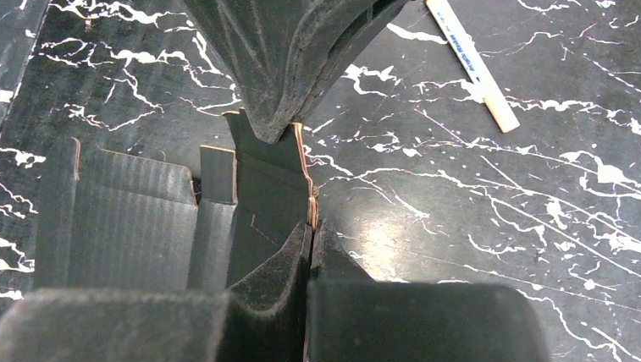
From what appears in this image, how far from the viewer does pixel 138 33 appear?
0.293 meters

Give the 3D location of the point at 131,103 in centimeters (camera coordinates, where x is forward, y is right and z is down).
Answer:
(28.4, -14.3, -5.9)

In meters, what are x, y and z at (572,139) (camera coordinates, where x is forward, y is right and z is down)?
(0.259, 0.184, -0.031)

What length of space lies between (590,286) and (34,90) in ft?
1.424

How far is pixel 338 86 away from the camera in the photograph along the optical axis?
0.277 meters

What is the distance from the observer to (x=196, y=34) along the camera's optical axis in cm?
29.0

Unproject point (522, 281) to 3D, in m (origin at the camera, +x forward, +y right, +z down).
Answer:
(0.246, 0.140, 0.069)

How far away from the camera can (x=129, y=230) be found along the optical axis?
0.838 feet

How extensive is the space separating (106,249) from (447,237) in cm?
23.7

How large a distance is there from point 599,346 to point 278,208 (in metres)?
0.238

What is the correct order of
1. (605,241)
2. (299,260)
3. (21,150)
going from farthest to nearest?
(21,150) → (605,241) → (299,260)

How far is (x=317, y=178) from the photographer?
266mm

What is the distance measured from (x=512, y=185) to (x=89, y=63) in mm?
333

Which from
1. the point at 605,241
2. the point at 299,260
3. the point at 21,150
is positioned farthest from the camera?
the point at 21,150

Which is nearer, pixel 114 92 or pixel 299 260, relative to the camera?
pixel 299 260

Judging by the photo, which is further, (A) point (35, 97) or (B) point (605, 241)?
(A) point (35, 97)

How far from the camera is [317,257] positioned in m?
0.102

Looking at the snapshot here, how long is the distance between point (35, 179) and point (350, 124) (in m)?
0.238

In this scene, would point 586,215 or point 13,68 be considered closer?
point 586,215

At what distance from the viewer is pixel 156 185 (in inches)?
10.07

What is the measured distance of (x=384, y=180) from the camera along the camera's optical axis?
0.263 m

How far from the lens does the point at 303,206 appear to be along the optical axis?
0.156 metres

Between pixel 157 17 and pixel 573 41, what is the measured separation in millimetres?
322
